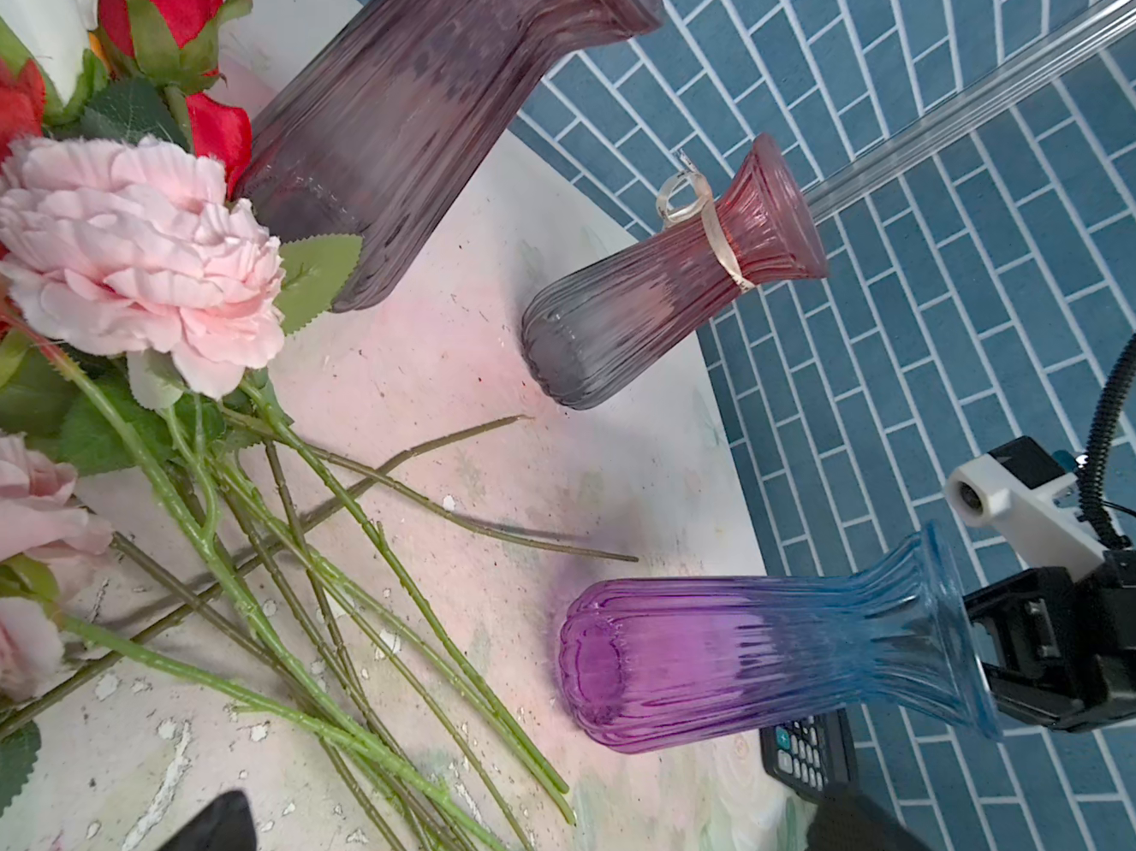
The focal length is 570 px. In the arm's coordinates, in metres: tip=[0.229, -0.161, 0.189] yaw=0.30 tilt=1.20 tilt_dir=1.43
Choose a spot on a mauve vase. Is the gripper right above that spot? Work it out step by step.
Mauve vase: pixel (615, 316)
Spot straight below the gripper: (130, 837)
Error right in the picture ≈ 0.199 m
Error up in the picture ≈ 0.319 m
Picture right, in the arm's axes = (cos(yaw), sin(yaw)) = (cos(0.30), sin(0.30)) = (0.955, 0.296)
Picture up, in the arm's axes = (-sin(yaw), cos(yaw)) = (-0.296, 0.955)
Move = error right × picture right + error up × picture up = 0.199 × (0.955, 0.296) + 0.319 × (-0.296, 0.955) = (0.096, 0.364) m
Goal = tip + move = (0.229, -0.161) + (0.096, 0.364) = (0.325, 0.203) m
Distance to move = √(0.096² + 0.364²) = 0.376 m
Lined up (within 0.02 m)? 0.376 ≥ 0.02, so no
